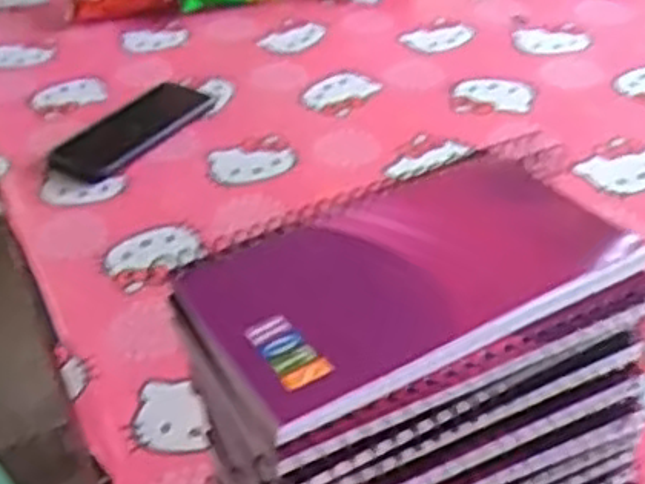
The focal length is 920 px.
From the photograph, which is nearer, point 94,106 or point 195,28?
point 94,106

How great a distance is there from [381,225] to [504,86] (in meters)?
0.65

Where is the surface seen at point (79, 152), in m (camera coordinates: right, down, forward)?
(-0.228, -0.084, 0.874)

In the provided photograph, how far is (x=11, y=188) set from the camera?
0.87m

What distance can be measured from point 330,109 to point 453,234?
62.4cm

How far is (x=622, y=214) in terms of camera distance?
0.73 meters

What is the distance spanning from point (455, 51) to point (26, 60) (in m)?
0.48

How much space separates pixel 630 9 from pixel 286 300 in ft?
2.92

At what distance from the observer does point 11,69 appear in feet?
3.41

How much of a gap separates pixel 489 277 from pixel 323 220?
2.43 inches

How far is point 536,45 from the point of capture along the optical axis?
98.8 cm

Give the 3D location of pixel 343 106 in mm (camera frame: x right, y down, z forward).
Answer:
(21, -135, 917)

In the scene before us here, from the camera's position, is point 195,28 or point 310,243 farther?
point 195,28

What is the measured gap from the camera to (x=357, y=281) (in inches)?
11.28

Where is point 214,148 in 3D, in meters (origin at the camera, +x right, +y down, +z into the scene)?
(-0.102, -0.088, 0.871)

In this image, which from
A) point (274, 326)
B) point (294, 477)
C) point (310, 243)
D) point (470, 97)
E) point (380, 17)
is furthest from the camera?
point (380, 17)

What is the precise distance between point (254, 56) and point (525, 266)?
31.24 inches

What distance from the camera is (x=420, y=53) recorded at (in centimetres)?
101.1

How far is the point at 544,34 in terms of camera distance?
998 millimetres

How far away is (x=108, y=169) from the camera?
851 mm

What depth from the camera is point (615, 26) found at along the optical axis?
39.65 inches

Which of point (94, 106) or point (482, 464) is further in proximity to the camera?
point (94, 106)

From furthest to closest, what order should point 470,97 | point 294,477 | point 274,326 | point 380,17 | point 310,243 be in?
point 380,17, point 470,97, point 310,243, point 274,326, point 294,477
